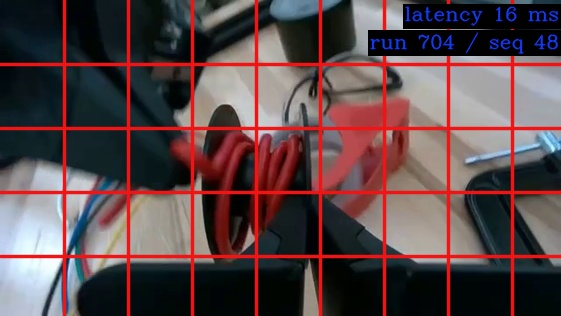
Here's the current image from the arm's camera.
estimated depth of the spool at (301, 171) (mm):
105
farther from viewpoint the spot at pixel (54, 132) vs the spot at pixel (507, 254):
spot at pixel (507, 254)
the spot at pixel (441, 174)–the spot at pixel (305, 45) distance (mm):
224
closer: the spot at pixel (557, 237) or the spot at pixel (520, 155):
spot at pixel (557, 237)
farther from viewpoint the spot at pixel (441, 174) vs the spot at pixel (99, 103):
spot at pixel (441, 174)
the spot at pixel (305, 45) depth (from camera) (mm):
361
